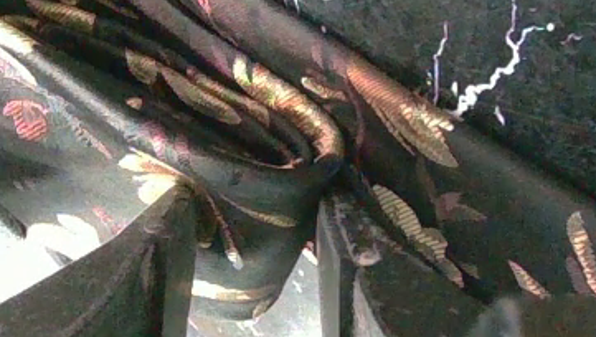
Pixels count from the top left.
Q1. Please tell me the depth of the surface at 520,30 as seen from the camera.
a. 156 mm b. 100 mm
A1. b.

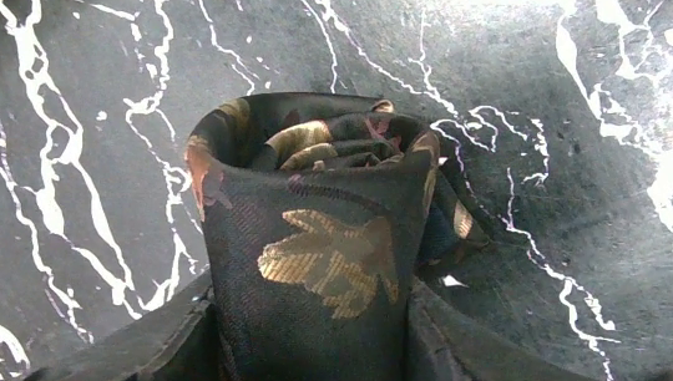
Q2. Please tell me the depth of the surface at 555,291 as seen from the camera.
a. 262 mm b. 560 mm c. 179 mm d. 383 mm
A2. c.

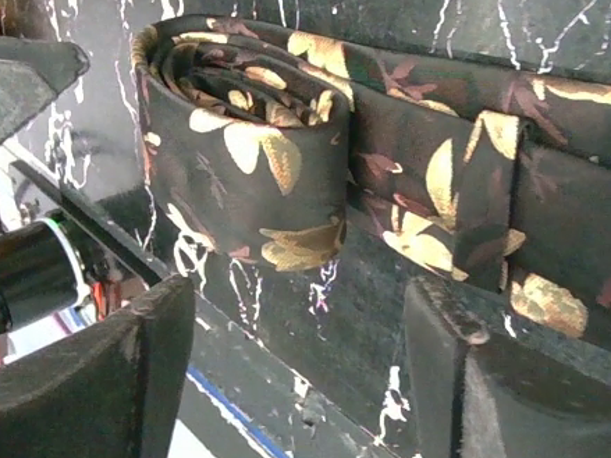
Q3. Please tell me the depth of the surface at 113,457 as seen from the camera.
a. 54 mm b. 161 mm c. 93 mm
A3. c.

